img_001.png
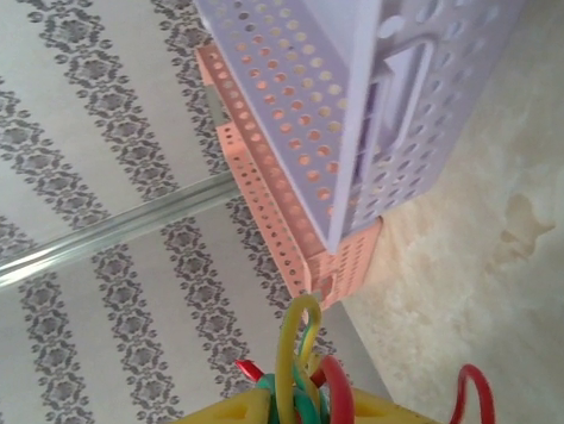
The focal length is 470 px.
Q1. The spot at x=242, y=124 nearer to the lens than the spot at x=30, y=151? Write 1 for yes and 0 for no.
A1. 1

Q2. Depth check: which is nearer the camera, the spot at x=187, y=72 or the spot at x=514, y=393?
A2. spot at x=514, y=393

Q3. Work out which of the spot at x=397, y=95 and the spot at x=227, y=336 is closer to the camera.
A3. spot at x=397, y=95

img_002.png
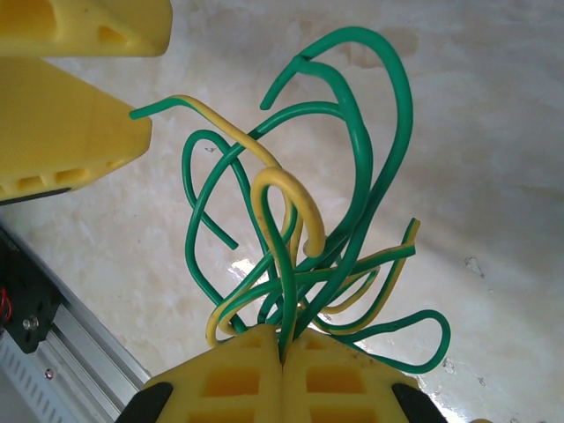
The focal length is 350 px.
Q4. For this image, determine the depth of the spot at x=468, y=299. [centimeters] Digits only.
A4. 17.7

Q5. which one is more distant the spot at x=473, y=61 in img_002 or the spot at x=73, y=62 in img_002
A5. spot at x=73, y=62 in img_002

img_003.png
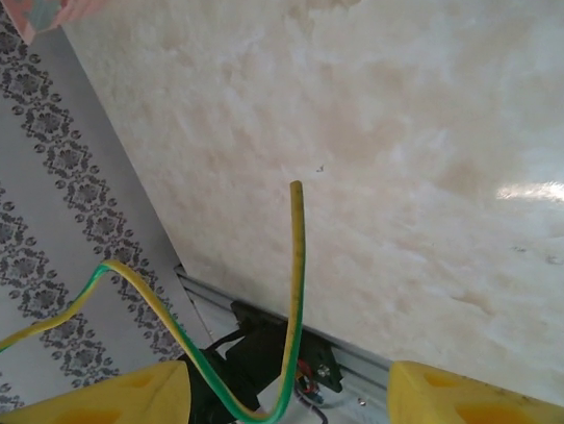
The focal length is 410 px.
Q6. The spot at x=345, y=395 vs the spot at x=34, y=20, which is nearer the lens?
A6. spot at x=34, y=20

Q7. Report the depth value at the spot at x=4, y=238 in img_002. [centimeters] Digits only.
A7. 34.7

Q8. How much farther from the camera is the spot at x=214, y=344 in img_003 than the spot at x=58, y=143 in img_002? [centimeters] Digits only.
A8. 38.1

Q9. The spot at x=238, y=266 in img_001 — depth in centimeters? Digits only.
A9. 85.8

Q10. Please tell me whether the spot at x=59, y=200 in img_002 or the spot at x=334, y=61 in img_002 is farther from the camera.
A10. spot at x=59, y=200 in img_002

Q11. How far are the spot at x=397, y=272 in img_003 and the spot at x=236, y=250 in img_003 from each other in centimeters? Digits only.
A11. 24.3

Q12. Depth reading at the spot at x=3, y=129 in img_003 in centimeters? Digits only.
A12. 59.8

